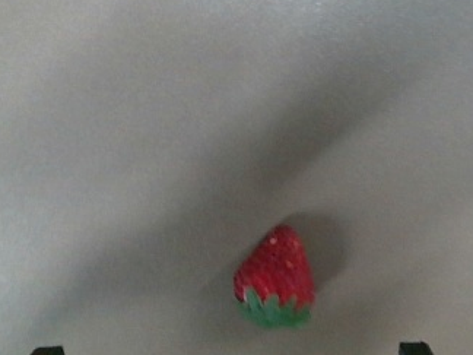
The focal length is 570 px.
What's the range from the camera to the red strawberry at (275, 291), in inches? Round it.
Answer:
It's 8 in away.
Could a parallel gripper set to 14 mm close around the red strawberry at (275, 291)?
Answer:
no
